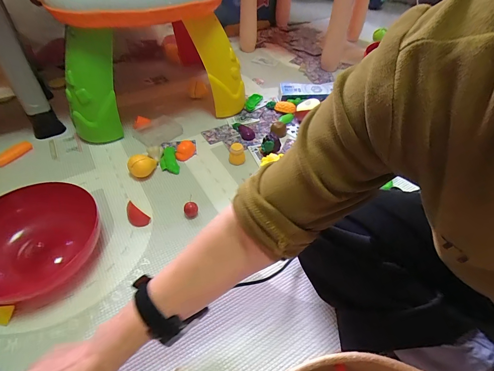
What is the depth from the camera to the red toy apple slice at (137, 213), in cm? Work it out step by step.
Edges: (127, 204), (150, 222)
Physical size across the view ~ 5.6 cm
Apparent size = sqrt((150 - 127)**2 + (222 - 204)**2) = 29 px
Focal length ~ 280 px
Distance = focal length * physical size / apparent size = 280 * 5.6 / 29 = 54.1 cm
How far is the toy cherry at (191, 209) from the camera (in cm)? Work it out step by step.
Edges: (190, 201), (190, 219)
Physical size across the view ~ 3.5 cm
Apparent size = 219 - 201 = 18 px
Distance = focal length * physical size / apparent size = 280 * 3.5 / 18 = 54.4 cm
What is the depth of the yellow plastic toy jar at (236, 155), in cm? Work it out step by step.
Edges: (237, 142), (237, 165)
Physical size across the view ~ 5.4 cm
Apparent size = 165 - 142 = 23 px
Distance = focal length * physical size / apparent size = 280 * 5.4 / 23 = 65.7 cm
